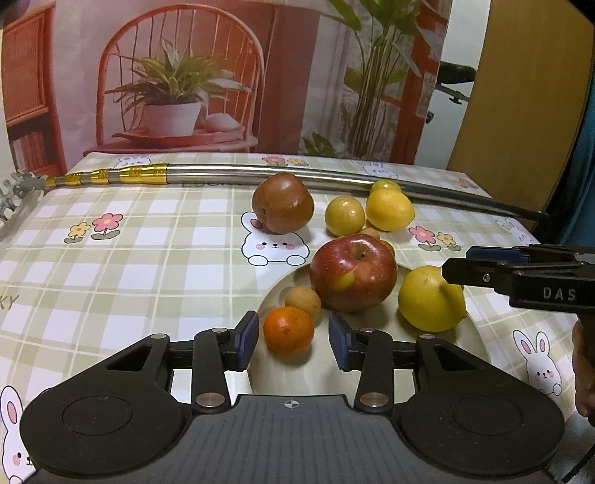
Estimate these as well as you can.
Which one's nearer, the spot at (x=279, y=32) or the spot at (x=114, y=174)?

The spot at (x=114, y=174).

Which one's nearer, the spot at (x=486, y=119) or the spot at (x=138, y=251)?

The spot at (x=138, y=251).

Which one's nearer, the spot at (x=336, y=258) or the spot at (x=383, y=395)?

The spot at (x=383, y=395).

